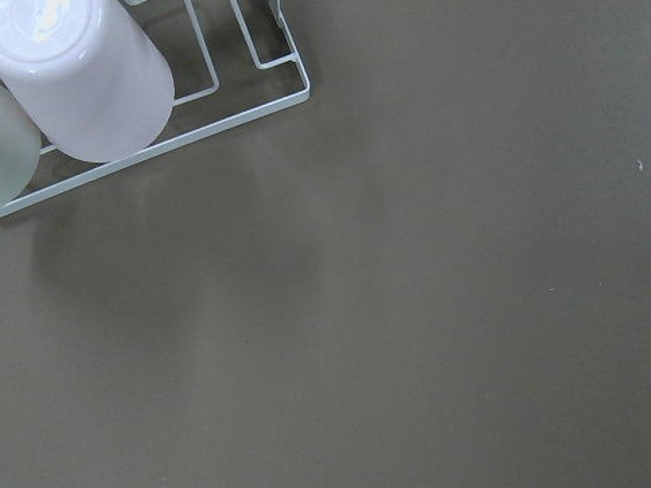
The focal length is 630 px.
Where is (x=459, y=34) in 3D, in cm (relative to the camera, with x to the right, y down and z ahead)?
(9.2, -14.4, 44.3)

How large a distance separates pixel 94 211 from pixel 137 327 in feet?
0.271

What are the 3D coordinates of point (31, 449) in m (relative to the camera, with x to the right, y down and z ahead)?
(-0.185, 0.130, 0.381)

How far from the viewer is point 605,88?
44.0 cm

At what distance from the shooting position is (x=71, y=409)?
1.267 feet

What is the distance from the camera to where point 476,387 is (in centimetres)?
39.9

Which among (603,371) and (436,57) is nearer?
(603,371)

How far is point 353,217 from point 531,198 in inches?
4.70

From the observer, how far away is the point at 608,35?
1.468 ft

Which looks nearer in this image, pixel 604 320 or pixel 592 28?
pixel 604 320

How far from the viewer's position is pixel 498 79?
1.438ft

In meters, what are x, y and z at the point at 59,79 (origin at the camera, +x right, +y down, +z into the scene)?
(-0.112, -0.069, 0.263)

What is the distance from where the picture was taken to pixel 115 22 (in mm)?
271

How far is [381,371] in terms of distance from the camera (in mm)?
398

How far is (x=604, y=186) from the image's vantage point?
42.7cm

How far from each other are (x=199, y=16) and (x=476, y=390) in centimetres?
31.2

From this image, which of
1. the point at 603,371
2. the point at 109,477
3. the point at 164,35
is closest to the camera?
the point at 109,477

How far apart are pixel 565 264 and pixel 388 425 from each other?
157 mm

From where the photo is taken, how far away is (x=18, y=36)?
25.6 cm

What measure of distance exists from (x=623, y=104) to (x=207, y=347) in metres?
0.323

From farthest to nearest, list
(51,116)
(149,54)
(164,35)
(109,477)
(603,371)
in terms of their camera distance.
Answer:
1. (164,35)
2. (603,371)
3. (109,477)
4. (149,54)
5. (51,116)

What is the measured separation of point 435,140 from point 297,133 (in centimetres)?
9.2
